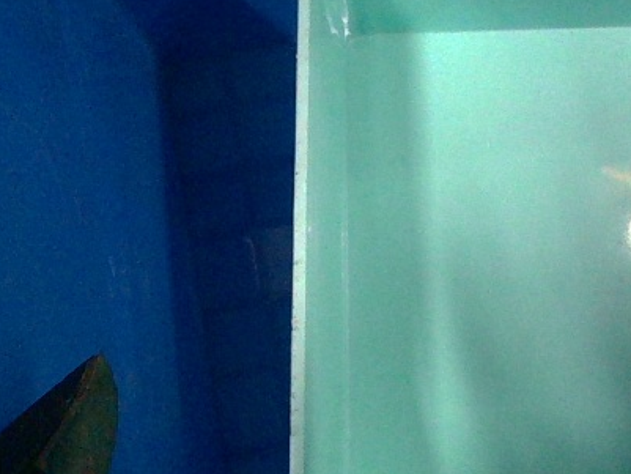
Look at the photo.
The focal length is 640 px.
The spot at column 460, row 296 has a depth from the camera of 26.8 centimetres.
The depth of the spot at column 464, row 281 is 26.8 centimetres.
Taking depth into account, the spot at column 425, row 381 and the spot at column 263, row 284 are 8.3 centimetres apart.
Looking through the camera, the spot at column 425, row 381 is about 26.3 centimetres away.
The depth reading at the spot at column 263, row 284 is 29.1 centimetres.
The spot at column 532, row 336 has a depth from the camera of 26.3 centimetres.
